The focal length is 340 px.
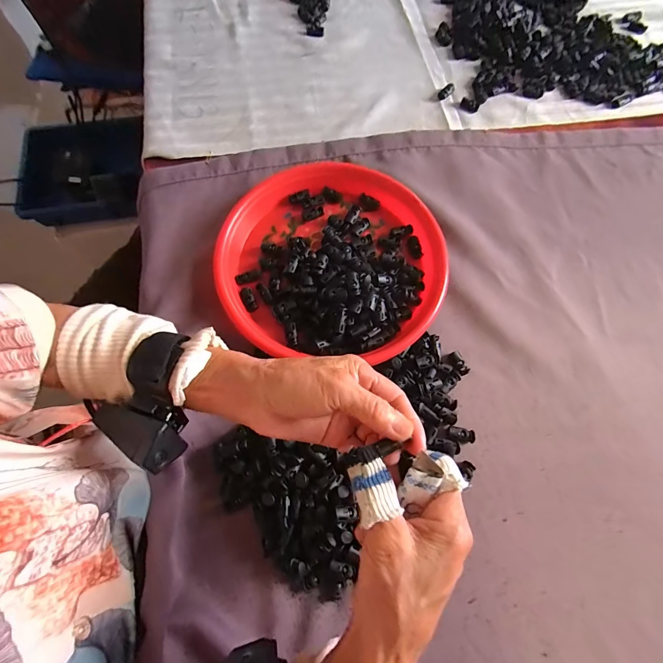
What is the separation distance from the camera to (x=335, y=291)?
36.6 cm

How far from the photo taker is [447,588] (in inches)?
7.51

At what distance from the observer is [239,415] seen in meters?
0.247

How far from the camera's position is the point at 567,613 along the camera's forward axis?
1.014 ft

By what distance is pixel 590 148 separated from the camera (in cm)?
48.1

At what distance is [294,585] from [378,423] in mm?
206

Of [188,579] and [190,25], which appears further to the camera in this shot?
[190,25]

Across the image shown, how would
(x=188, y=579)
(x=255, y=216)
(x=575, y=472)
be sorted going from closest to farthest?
1. (x=188, y=579)
2. (x=575, y=472)
3. (x=255, y=216)

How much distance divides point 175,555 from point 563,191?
0.612 metres

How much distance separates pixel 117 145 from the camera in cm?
77.1

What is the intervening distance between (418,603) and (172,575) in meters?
0.226

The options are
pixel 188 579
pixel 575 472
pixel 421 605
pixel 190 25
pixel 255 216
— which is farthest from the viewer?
pixel 190 25

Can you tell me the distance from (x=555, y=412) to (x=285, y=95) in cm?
55.0

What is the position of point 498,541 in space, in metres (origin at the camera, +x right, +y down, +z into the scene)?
(0.159, 0.200, 0.328)

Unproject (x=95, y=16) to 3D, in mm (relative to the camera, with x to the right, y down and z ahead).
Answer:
(-515, -689, 754)

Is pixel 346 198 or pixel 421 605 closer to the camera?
pixel 421 605

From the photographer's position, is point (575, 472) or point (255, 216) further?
point (255, 216)

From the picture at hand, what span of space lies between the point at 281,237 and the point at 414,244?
0.163 meters

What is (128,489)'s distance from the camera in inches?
11.34

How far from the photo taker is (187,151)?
46.3 centimetres

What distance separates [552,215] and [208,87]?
0.517 metres

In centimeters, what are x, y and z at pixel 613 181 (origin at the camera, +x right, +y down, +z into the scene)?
(38.2, -20.4, 46.7)

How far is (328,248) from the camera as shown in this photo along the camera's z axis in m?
0.404
